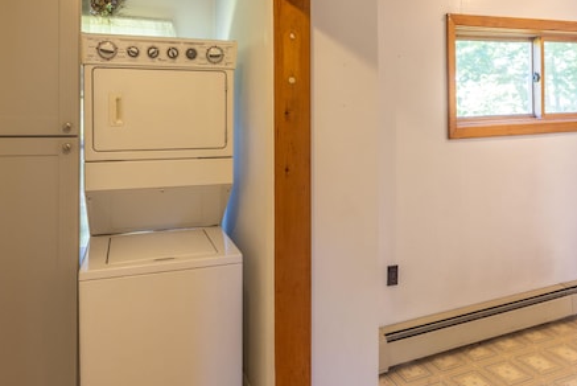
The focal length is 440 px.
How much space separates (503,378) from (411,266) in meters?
0.68

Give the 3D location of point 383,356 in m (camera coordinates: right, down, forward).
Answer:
(0.49, 0.83, 2.31)

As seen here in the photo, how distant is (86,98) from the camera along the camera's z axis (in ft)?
5.68

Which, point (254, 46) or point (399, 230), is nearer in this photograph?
point (254, 46)

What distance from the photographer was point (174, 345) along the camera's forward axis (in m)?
1.81

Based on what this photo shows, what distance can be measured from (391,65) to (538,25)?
1.09 meters

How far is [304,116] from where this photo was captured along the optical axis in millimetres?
1697

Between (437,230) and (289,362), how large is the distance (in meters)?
1.22

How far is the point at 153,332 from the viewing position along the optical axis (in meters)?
1.78

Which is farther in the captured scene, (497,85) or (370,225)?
(497,85)

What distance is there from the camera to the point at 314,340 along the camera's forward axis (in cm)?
188

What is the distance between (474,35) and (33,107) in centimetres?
238

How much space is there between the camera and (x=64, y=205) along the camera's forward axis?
1.76 meters

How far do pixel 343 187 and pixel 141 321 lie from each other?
0.98 m

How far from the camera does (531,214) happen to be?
2.82m

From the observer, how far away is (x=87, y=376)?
67.5 inches

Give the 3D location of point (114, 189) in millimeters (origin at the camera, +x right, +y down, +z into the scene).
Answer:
(-738, -16, 1838)

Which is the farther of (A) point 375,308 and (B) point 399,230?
(B) point 399,230

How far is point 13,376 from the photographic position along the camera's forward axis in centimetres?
178

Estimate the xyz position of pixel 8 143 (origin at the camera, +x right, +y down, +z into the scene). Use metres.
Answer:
(-1.09, -0.19, 1.67)

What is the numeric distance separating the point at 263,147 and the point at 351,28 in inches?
24.4
